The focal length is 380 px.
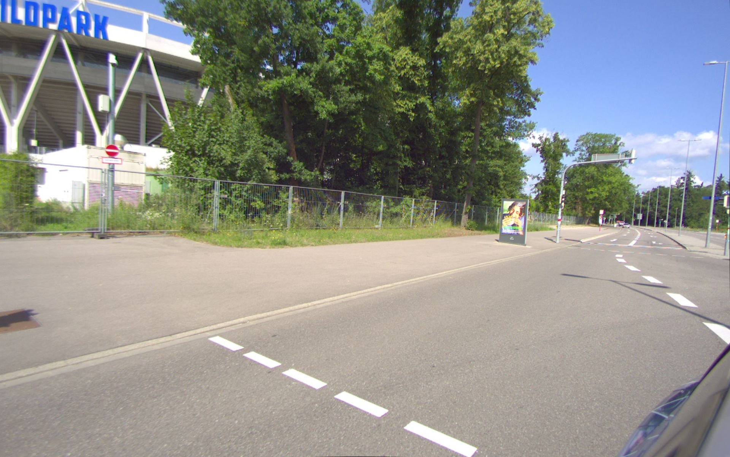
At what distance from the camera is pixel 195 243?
38.0 ft

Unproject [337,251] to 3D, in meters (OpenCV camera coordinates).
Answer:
(-0.70, 0.84, 11.90)

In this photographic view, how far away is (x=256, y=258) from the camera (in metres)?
9.79

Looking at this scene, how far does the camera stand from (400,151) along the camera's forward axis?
86.7 feet

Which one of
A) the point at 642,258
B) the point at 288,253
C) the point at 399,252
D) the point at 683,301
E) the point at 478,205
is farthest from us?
the point at 478,205

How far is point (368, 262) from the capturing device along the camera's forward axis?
10.3 metres

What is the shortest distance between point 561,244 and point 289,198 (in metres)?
16.5

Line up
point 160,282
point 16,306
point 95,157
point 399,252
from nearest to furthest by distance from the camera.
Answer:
point 16,306 → point 160,282 → point 399,252 → point 95,157

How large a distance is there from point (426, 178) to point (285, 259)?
2182cm

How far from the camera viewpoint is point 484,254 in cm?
1425

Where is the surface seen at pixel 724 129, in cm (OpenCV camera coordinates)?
(2425, -608, 2514)

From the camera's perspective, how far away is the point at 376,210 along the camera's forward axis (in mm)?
23651

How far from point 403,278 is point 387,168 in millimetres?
18841

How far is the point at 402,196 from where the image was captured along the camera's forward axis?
28.2 meters

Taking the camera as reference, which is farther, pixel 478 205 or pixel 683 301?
pixel 478 205

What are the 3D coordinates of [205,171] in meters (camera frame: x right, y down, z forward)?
(-6.12, -2.01, 14.97)

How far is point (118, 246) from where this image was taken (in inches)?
396

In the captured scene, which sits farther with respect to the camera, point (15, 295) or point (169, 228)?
point (169, 228)

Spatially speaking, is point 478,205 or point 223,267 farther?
point 478,205

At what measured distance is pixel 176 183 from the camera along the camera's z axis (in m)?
15.5

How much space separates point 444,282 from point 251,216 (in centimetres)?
1089

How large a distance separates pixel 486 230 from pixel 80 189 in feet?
80.5

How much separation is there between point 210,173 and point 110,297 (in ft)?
34.2
